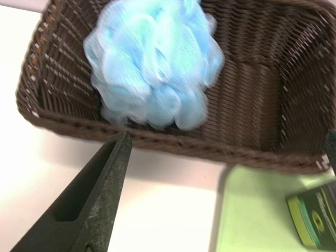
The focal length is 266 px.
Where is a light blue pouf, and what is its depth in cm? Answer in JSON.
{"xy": [154, 64], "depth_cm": 22.9}
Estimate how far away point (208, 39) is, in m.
0.27
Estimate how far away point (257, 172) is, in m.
0.33
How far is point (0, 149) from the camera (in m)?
0.32
